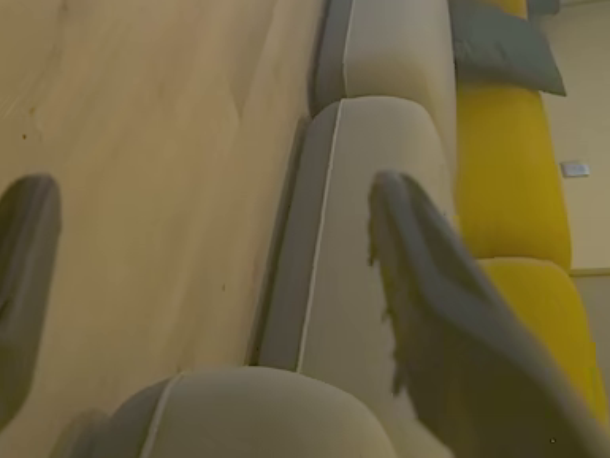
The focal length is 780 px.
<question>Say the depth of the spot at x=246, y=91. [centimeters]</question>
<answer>about 160 centimeters</answer>
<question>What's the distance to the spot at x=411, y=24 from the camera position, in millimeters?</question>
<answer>about 2237 millimeters</answer>
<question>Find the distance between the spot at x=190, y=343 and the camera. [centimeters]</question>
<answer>about 123 centimeters</answer>
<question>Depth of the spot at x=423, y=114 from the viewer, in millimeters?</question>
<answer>about 1969 millimeters</answer>
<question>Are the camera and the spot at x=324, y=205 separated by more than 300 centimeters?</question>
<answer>nope</answer>
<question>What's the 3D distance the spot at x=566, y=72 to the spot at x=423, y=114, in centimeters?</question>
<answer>about 180 centimeters</answer>
